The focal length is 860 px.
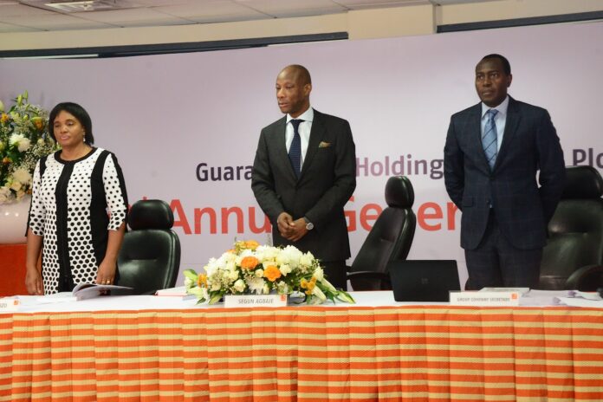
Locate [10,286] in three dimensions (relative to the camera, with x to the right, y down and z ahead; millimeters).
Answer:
(-1924, 565, 5676)

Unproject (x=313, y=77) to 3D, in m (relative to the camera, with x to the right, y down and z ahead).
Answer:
(0.09, -0.95, 6.59)

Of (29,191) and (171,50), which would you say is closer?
(29,191)

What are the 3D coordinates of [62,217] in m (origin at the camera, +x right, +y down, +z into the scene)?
(-0.98, 0.07, 3.53)

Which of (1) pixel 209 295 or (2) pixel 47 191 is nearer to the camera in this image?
(1) pixel 209 295

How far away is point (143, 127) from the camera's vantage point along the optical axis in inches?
272

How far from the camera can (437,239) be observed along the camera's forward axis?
6.23 metres

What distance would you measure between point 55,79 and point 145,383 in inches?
199

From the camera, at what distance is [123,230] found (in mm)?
3561

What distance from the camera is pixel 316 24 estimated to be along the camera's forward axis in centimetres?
720

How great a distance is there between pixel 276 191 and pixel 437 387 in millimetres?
1864

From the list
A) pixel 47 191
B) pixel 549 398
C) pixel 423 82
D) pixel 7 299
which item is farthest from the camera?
pixel 423 82

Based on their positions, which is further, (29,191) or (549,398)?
(29,191)

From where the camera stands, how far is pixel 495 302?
2.46 m

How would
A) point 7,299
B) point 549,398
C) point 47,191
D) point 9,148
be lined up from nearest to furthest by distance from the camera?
1. point 549,398
2. point 7,299
3. point 47,191
4. point 9,148

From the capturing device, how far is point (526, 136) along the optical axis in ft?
12.5

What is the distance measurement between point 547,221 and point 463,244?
44 cm

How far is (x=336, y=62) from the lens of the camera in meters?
6.54

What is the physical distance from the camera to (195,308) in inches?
101

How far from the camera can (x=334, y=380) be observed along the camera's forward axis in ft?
7.98

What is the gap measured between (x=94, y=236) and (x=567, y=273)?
108 inches

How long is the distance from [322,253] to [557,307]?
1.74 meters

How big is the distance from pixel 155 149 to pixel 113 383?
14.7 ft
